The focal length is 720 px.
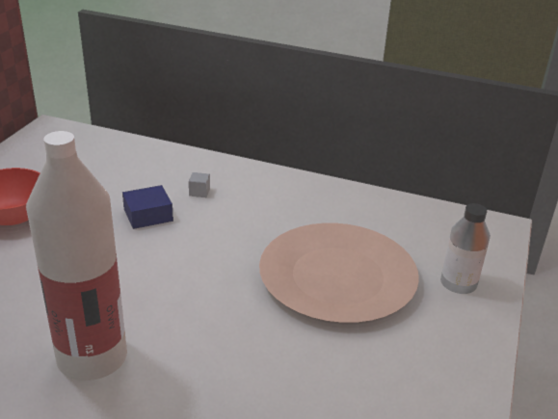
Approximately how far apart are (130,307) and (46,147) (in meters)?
0.325

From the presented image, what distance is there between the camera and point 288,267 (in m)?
1.073

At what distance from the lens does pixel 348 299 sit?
40.21 inches

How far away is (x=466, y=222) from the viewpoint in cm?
100.0

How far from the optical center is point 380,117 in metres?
1.419

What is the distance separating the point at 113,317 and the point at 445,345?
436 mm

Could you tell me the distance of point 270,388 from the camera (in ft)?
2.887

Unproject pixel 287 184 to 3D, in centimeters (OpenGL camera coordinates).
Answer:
(1.6, 4.5, -128.3)

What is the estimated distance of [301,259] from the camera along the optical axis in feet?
3.590

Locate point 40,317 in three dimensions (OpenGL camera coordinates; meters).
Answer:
(-0.321, -0.146, -0.971)

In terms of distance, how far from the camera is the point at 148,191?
1182 millimetres

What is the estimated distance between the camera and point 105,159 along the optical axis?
1.329 metres

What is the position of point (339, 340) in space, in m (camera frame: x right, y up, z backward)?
(0.081, -0.176, -0.956)

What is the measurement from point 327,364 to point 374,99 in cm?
65.0

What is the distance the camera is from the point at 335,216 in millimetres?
1205
